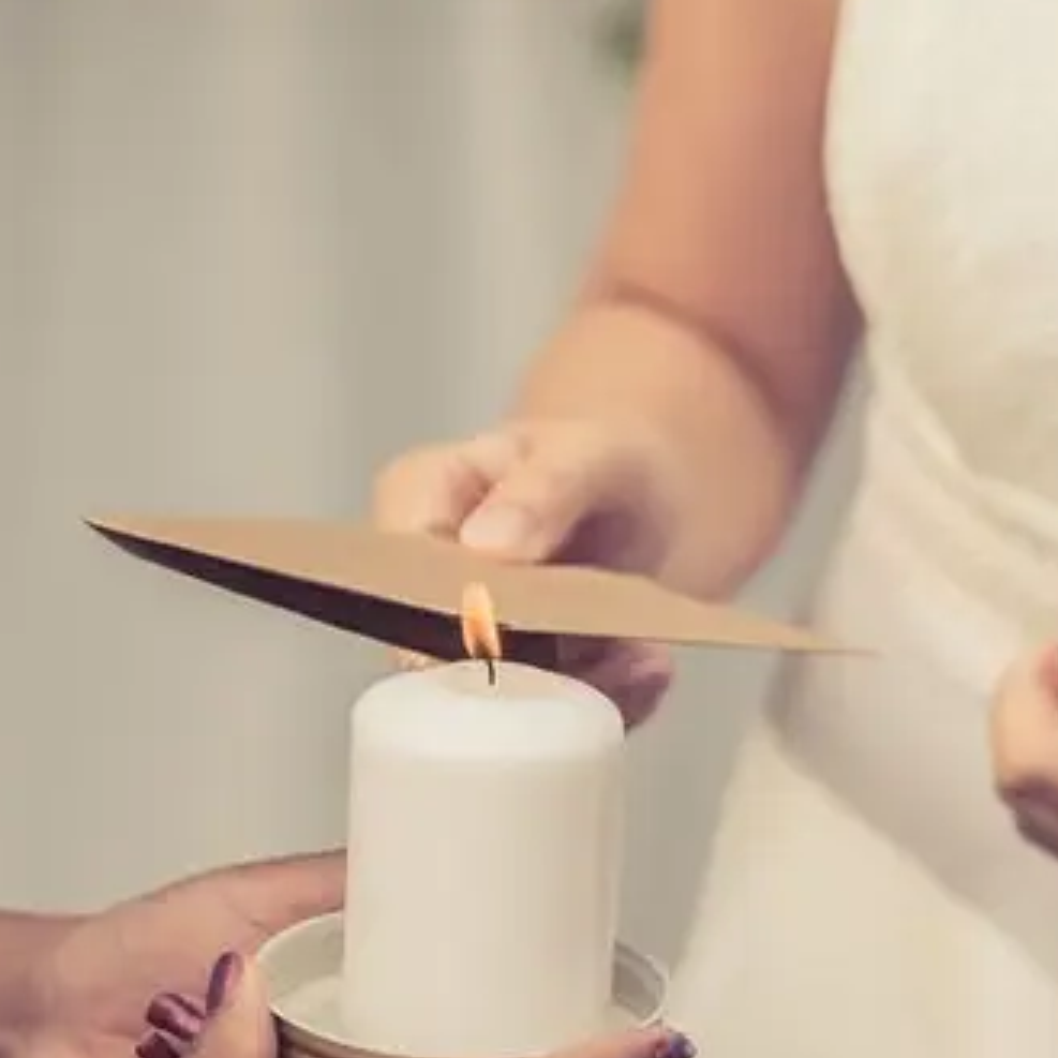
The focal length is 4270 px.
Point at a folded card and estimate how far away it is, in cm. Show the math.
Pixel: (435, 586)
Edge pixels: (88, 522), (840, 651)
Size in the image = √((840 - 88)² + (651 - 522)²) = 763 px
Physical size ≈ 17.1 cm
Depth = focal length × physical size / size in the image = 4270 × 17.1 / 763 = 95.7 cm
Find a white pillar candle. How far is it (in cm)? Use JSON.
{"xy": [480, 863], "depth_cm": 92.8}
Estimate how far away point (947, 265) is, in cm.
118.5
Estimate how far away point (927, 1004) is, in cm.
123.9
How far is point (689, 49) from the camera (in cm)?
129.5
